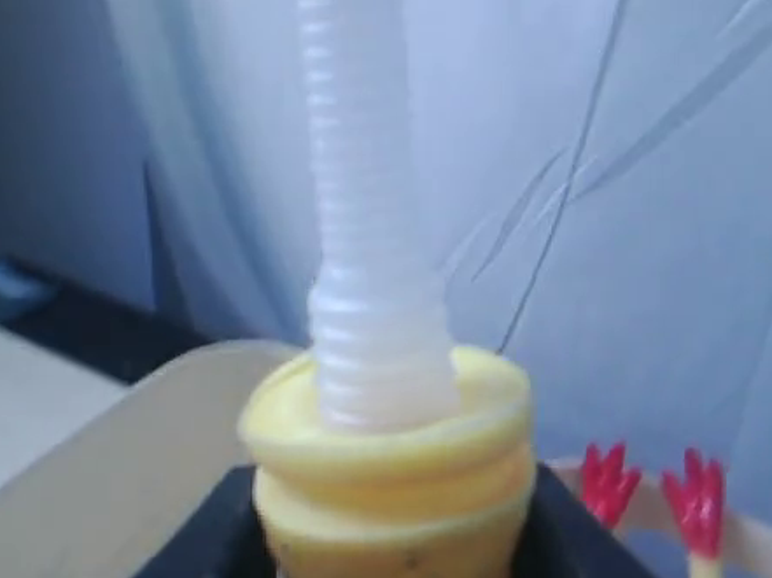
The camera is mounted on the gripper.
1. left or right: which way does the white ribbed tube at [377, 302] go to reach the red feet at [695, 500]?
right
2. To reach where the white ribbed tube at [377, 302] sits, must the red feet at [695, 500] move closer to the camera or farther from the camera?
closer
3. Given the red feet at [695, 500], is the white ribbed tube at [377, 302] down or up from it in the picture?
up
